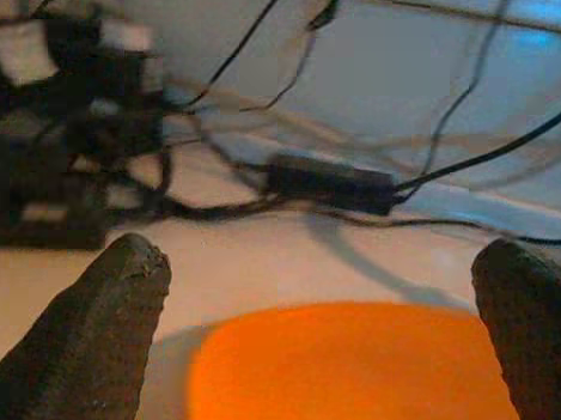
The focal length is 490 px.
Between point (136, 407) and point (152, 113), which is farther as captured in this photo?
point (152, 113)

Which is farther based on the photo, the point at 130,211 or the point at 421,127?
the point at 421,127

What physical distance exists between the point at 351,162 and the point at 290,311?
0.298 m

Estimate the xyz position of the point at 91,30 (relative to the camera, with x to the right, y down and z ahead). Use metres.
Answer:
(-0.182, -0.173, 0.470)

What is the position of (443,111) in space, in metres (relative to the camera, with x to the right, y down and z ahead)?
(0.163, -0.098, 0.485)

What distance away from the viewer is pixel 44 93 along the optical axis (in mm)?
460

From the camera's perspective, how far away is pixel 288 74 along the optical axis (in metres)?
0.521

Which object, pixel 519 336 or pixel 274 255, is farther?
pixel 274 255

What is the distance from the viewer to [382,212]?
488 millimetres

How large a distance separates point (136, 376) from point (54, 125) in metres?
0.300

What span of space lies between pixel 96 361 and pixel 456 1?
1.554 feet

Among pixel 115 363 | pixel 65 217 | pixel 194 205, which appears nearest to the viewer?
pixel 115 363

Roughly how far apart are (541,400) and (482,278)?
27mm

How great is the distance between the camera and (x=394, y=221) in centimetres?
48.2

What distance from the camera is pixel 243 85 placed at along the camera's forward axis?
53.8 cm

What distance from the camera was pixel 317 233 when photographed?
42.6 centimetres

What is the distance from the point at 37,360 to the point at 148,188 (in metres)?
0.375

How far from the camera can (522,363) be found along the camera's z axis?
81 millimetres

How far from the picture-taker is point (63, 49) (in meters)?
0.458

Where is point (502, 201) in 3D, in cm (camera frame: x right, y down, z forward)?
(22.9, -0.8, 49.6)

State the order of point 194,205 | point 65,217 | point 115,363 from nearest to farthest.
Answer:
point 115,363
point 65,217
point 194,205

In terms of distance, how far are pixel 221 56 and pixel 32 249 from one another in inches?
11.99

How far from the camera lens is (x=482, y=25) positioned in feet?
1.474
